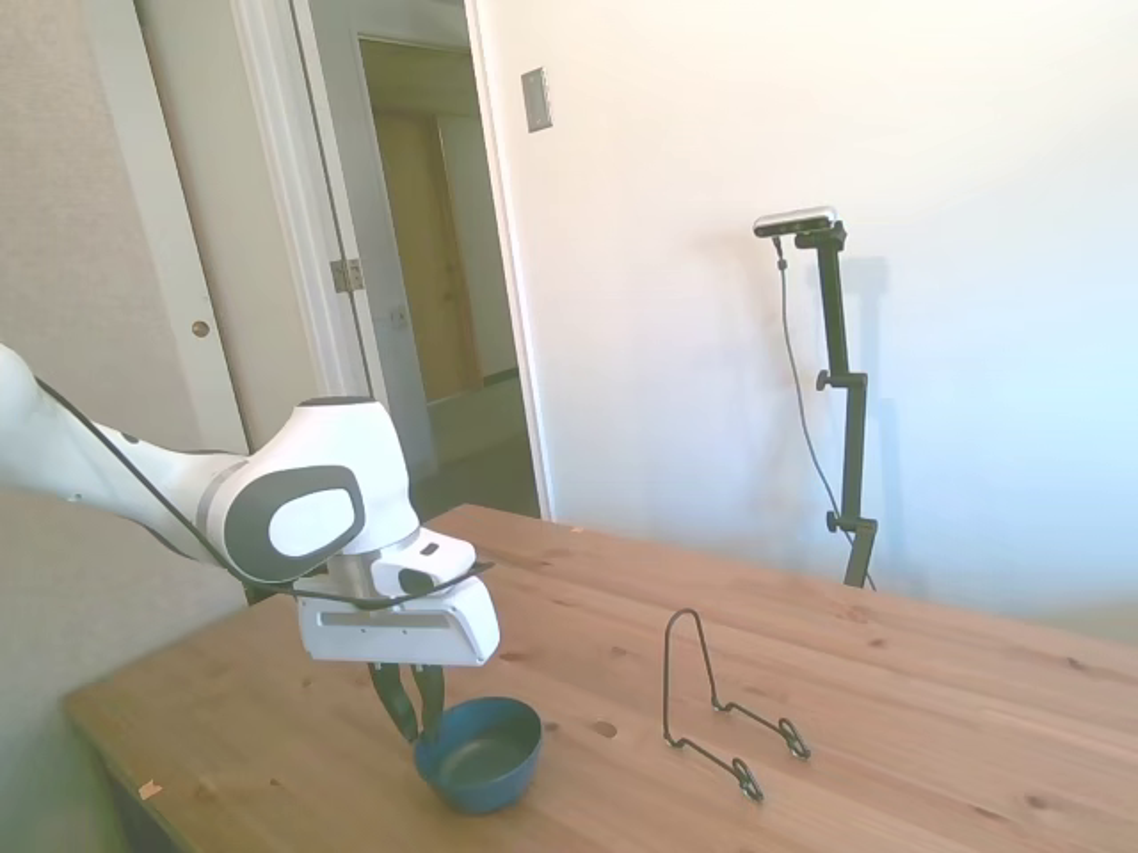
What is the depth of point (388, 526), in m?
0.606
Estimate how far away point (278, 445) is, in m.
0.557
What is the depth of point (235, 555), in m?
0.512
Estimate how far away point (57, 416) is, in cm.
48.9
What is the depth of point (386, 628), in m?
0.643
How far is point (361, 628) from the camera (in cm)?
65.3
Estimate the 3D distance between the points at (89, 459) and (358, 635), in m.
0.271
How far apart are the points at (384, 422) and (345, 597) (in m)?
0.161
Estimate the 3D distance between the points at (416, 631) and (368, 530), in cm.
11.0
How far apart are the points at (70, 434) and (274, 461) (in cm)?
14.1
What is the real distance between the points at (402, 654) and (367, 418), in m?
0.226
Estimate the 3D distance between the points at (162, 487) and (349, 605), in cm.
19.0
